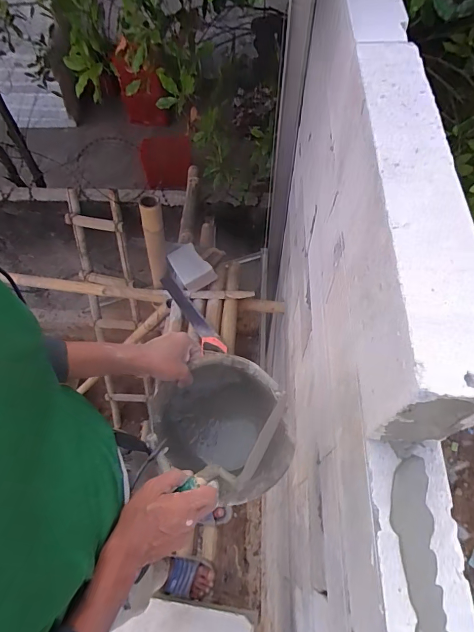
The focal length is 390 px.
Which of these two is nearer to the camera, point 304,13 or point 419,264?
point 419,264

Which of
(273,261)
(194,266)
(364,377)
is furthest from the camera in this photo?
(273,261)

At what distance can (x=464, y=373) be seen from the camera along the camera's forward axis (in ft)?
1.21

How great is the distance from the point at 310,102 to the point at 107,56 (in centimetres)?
74.9

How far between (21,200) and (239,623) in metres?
2.49

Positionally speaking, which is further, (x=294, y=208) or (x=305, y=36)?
(x=294, y=208)

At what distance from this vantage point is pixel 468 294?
1.327 ft

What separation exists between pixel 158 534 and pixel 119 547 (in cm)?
4.6

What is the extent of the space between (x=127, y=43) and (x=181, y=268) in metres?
0.89

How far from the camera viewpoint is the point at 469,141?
1.17m

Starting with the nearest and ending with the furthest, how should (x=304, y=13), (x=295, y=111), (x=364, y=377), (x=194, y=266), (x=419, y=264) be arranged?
(x=419, y=264) → (x=364, y=377) → (x=304, y=13) → (x=295, y=111) → (x=194, y=266)

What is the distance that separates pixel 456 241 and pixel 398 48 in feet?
1.28

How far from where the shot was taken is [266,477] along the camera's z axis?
739 mm

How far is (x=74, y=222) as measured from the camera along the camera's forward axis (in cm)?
249.4

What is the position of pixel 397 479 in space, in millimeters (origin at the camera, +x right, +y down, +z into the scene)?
(211, 215, 510)

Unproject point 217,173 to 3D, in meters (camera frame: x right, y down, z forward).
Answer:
(-0.098, -0.720, 1.967)

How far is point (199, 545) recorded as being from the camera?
52.04 inches

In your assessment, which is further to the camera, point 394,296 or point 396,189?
point 396,189

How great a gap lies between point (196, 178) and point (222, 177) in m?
0.37

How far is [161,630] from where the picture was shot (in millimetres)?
1133

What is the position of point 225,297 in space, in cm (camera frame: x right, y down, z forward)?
(-5.7, -8.8, 186.4)

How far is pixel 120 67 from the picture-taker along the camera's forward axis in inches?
55.15

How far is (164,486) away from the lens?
1.704ft
